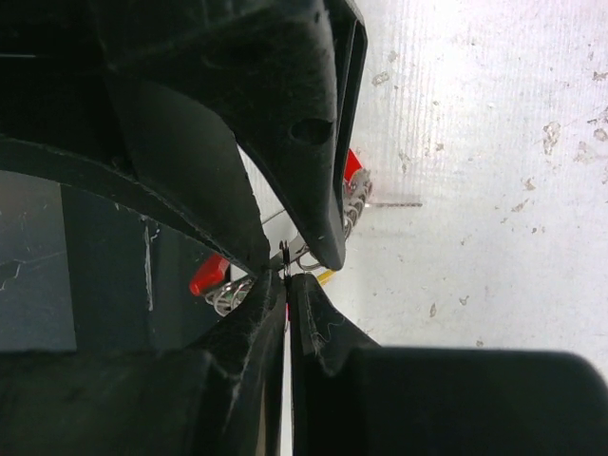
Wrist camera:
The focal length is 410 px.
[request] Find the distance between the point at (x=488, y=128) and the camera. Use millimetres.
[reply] The depth is 287 millimeters.
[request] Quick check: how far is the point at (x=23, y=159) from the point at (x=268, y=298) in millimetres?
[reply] Looks like 64 millimeters.
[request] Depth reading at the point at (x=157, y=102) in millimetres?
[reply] Estimated at 87 millimeters.
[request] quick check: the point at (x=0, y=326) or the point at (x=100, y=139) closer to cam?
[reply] Pretty sure it's the point at (x=100, y=139).
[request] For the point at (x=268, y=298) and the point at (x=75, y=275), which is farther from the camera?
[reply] The point at (x=75, y=275), by depth.
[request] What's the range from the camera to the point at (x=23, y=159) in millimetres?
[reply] Roughly 74 millimeters.
